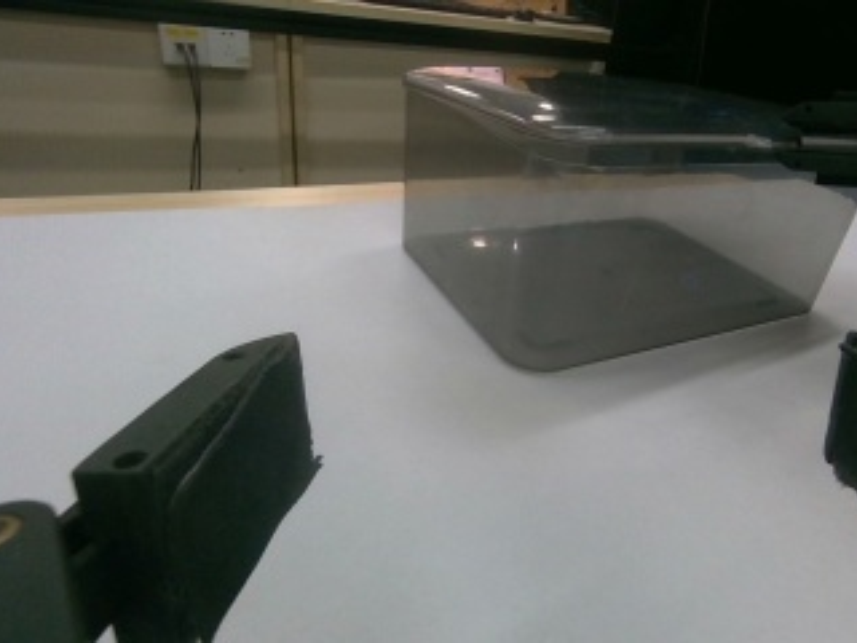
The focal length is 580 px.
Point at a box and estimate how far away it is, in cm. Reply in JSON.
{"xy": [617, 234], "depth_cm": 24.5}
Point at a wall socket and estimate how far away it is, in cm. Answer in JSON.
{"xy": [220, 46], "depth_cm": 123.2}
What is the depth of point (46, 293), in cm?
27.6
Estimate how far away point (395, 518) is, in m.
0.190
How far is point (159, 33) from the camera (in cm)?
117.2
